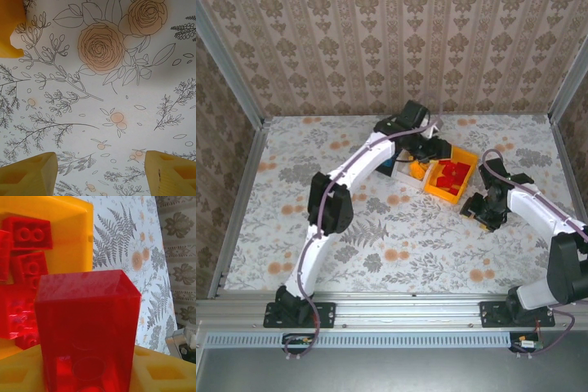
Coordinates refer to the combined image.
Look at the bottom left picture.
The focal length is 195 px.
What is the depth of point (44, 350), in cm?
6.5
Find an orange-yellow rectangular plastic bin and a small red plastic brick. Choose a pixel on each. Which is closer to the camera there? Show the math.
Orange-yellow rectangular plastic bin: at (71, 226), depth ≈ 19.7 cm
Small red plastic brick: at (86, 311), depth ≈ 6.1 cm
Depths: 6.1 < 19.7
Closer to the camera: small red plastic brick
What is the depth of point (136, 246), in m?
0.399
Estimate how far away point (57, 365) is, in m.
0.068
